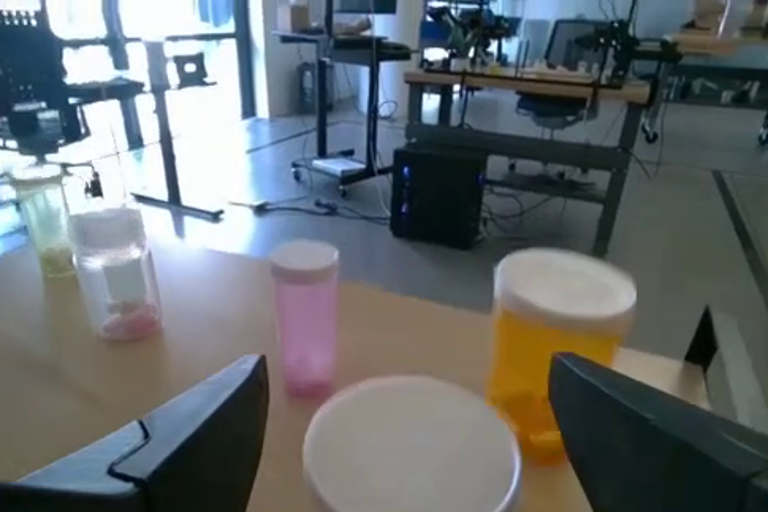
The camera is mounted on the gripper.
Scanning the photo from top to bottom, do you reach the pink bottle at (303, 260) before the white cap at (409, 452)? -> yes
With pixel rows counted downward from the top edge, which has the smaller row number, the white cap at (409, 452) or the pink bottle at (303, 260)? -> the pink bottle
